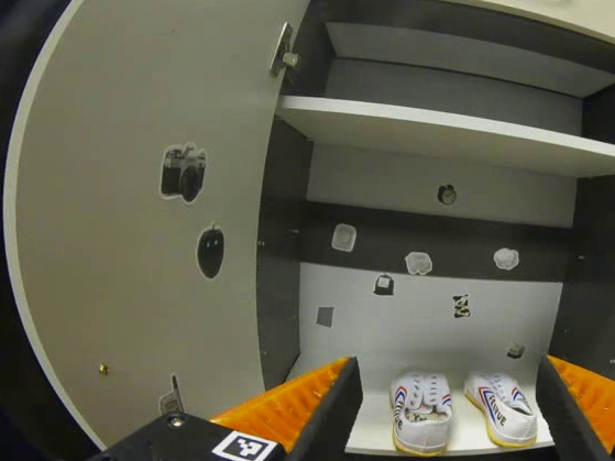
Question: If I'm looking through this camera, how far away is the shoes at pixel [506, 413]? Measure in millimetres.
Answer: 336 millimetres

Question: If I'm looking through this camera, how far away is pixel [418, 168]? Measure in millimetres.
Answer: 555 millimetres

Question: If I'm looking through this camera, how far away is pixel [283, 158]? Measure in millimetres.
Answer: 439 millimetres

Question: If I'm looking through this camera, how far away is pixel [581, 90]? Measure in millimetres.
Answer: 420 millimetres

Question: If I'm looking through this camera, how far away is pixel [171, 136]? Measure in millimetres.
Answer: 187 millimetres

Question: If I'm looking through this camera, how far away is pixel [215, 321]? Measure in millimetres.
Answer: 266 millimetres

